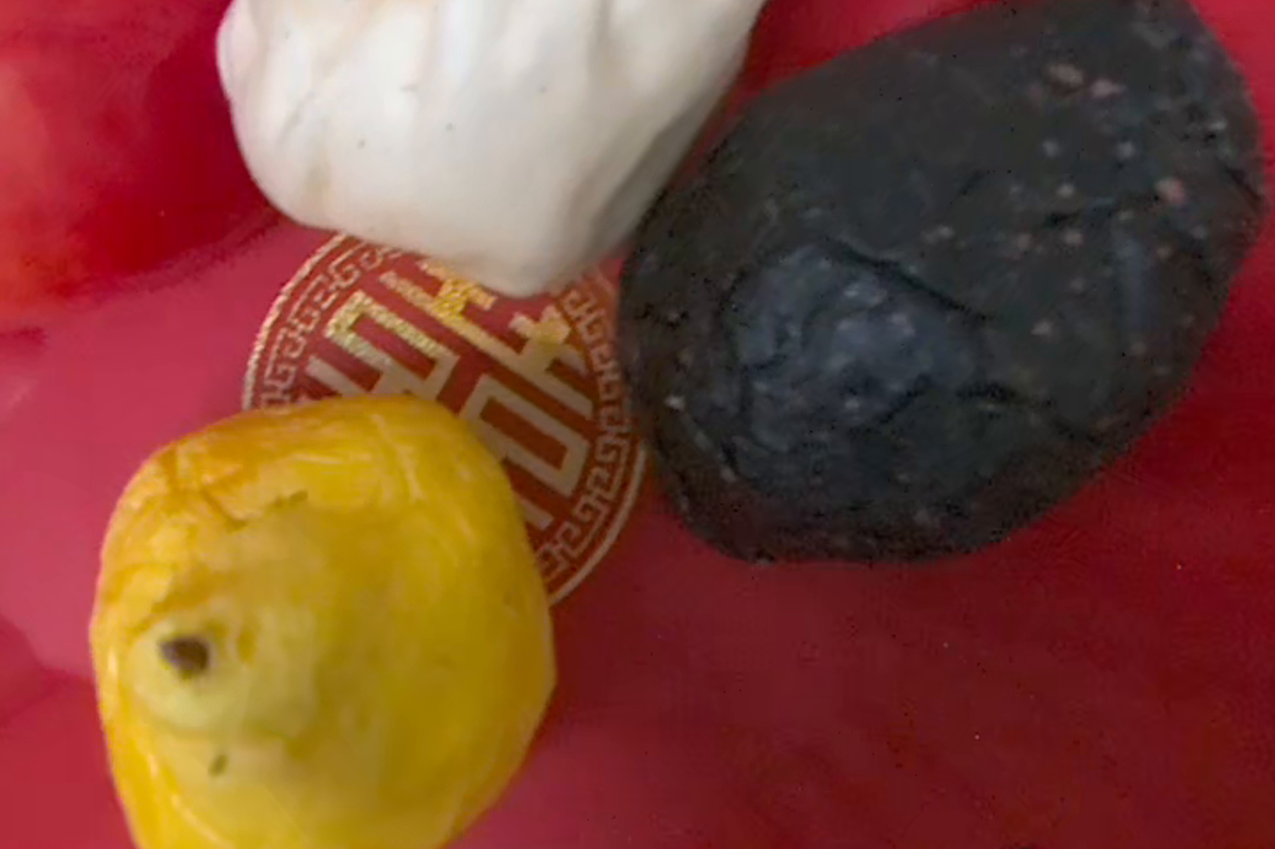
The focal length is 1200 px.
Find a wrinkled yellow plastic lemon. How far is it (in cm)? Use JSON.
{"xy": [320, 651], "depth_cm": 12.5}
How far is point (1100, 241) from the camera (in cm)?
12.3
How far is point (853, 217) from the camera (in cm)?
12.4
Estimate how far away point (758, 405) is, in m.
0.129
